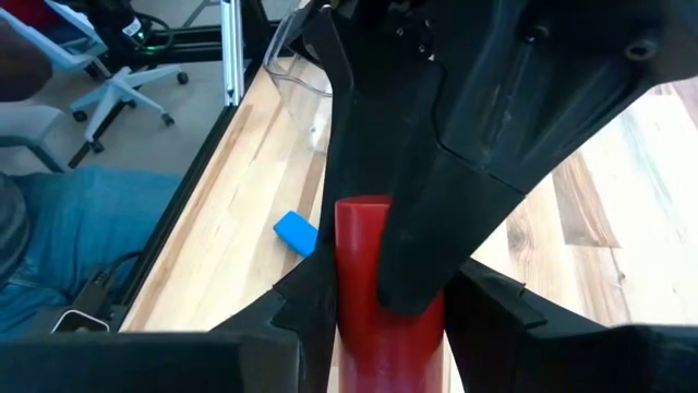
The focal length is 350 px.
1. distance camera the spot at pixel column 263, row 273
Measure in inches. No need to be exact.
12 inches.
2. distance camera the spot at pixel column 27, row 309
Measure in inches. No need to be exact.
22 inches.
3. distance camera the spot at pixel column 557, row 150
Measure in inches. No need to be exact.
3 inches.
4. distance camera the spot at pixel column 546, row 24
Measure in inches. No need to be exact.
3 inches.
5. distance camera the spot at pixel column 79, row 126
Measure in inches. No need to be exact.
74 inches.
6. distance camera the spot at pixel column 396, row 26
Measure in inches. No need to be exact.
4 inches.
